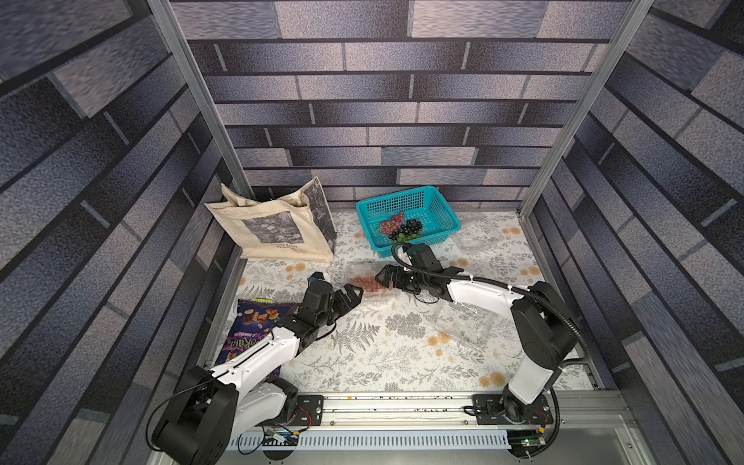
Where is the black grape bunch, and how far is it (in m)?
(411, 226), 1.133 m
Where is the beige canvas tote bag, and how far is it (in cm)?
(300, 225), 94.9 cm
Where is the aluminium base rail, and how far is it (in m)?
(424, 428), 0.748 m
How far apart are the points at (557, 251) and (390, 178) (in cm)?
69.5
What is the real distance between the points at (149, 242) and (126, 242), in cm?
6.7
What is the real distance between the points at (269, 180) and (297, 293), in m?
0.49
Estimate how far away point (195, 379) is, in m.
0.43
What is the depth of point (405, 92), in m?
0.90
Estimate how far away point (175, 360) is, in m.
0.79
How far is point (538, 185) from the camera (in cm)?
114.5
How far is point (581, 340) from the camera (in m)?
0.42
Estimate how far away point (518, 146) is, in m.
1.04
